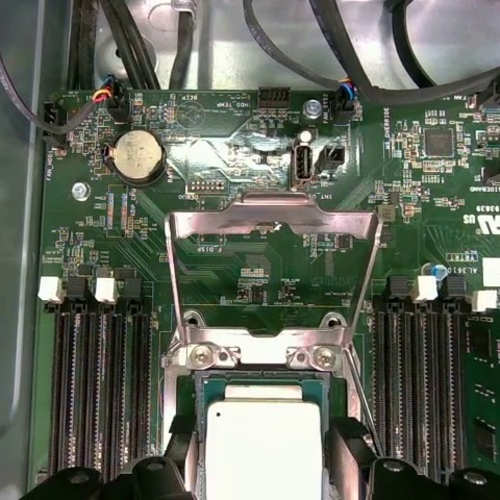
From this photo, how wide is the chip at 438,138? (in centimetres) 1.1 centimetres
